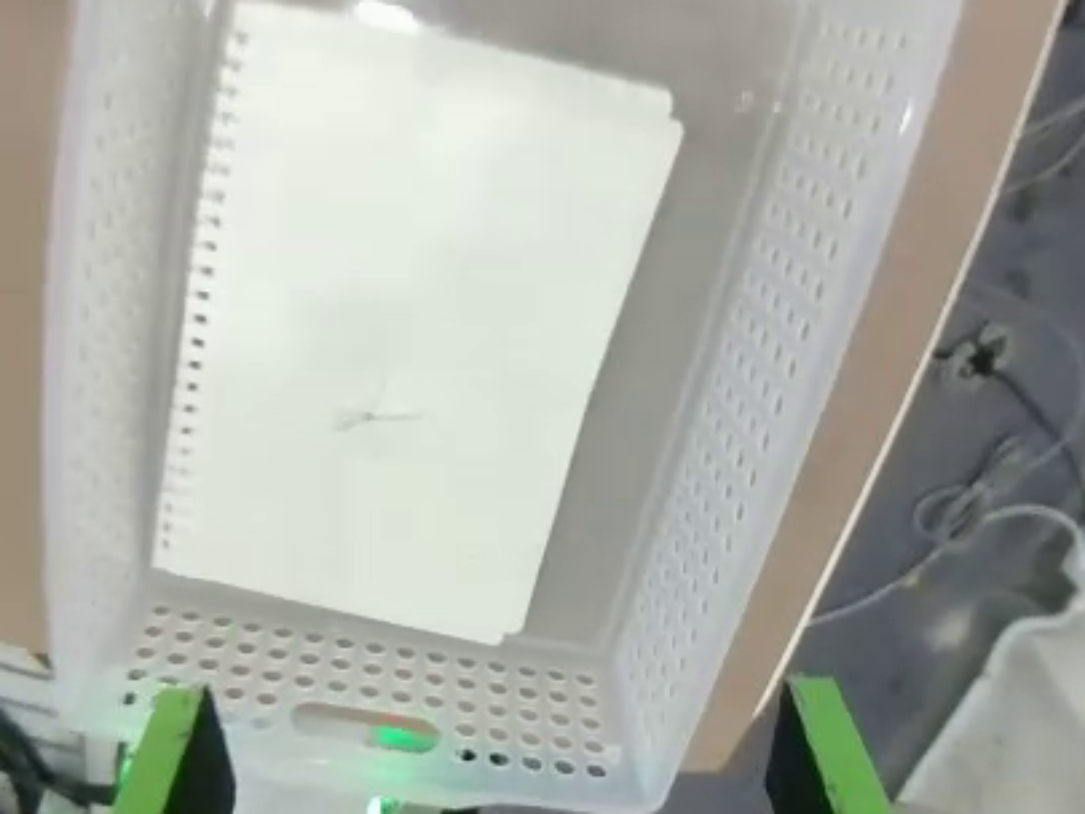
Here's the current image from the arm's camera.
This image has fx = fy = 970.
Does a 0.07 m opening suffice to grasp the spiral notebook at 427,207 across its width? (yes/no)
No.

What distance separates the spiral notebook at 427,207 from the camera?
Approximately 29.9 cm.

